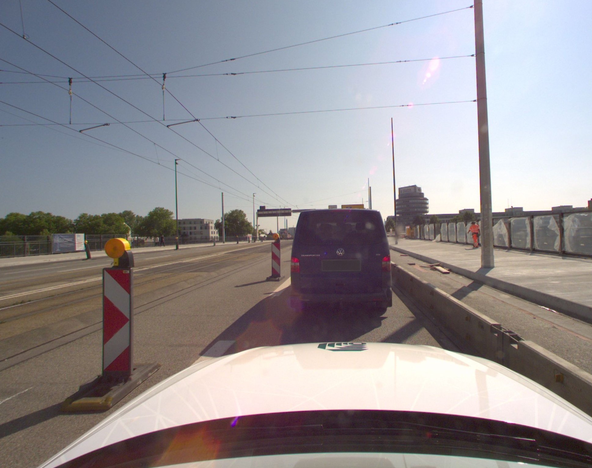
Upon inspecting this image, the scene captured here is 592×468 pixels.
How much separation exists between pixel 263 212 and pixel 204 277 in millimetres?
70753

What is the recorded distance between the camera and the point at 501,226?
53.6ft

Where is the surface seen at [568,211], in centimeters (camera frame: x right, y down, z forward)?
(1146, -94, 1096)

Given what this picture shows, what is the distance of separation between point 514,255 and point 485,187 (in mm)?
4923

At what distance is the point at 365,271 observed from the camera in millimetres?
5019

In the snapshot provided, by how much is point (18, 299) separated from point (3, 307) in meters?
0.75

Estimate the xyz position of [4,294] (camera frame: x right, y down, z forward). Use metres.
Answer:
(-6.86, 1.42, 8.20)

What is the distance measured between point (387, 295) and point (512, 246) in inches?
583

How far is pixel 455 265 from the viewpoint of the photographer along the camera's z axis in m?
10.6

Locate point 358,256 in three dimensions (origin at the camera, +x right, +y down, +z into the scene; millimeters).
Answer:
(1100, 376, 5023)

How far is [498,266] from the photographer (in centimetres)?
940

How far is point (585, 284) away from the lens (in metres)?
5.91

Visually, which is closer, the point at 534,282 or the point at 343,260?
the point at 343,260

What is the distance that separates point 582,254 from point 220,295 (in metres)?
13.5

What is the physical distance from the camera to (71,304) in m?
6.59

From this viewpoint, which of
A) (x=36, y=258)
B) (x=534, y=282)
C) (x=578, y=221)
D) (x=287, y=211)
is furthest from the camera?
(x=287, y=211)

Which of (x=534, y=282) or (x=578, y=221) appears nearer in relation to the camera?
(x=534, y=282)

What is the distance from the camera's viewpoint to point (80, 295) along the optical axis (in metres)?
7.43

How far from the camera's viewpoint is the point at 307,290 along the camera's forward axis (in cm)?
516

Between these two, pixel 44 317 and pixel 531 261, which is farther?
pixel 531 261

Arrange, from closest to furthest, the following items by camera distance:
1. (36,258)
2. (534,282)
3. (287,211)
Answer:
(534,282) → (36,258) → (287,211)

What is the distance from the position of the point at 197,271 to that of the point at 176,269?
5.66 ft

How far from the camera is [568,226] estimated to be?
11009 millimetres
